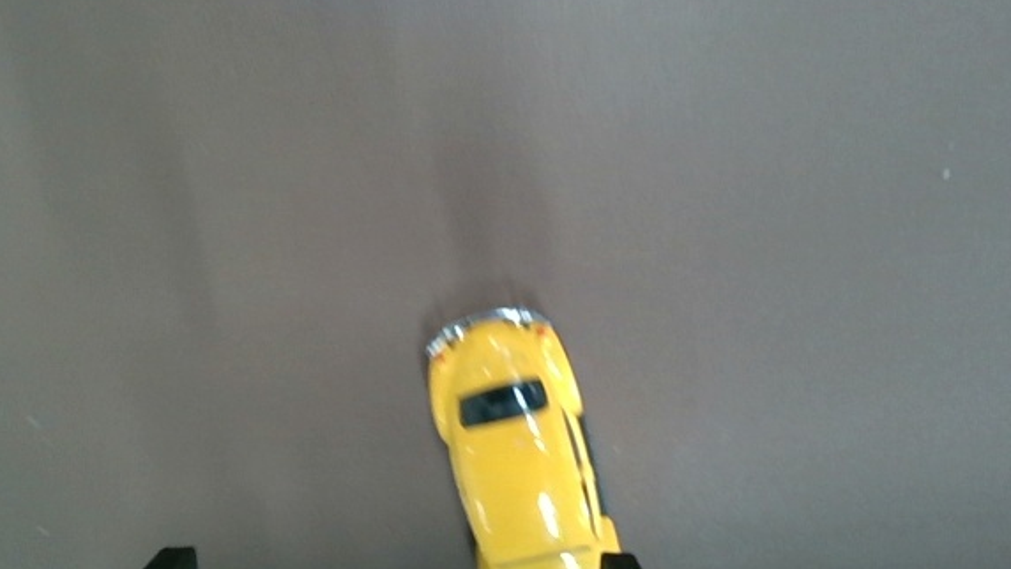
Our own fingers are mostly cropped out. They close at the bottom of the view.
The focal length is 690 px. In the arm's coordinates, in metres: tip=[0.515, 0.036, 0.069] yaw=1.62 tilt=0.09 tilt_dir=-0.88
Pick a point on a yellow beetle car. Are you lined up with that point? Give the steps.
Yellow beetle car: pixel (506, 405)
Spot straight below the gripper: (432, 455)
Error right in the picture: about 0.025 m
Error up in the picture: about 0.026 m
Picture right, in the arm's axes = (cos(yaw), sin(yaw)) = (cos(1.62), sin(1.62)) = (-0.049, 0.999)
Picture up, in the arm's axes = (-sin(yaw), cos(yaw)) = (-0.999, -0.049)
Move = error right * picture right + error up * picture up = 0.025 * (-0.049, 0.999) + 0.026 * (-0.999, -0.049) = (-0.027, 0.024) m
Goal = tip + move = (0.515, 0.036) + (-0.027, 0.024) = (0.488, 0.060) m
Length of the move = sqrt((-0.027)^2 + 0.024^2) = 0.036 m
Lined up (within 0.02 m)? 0.036 >= 0.02, so no
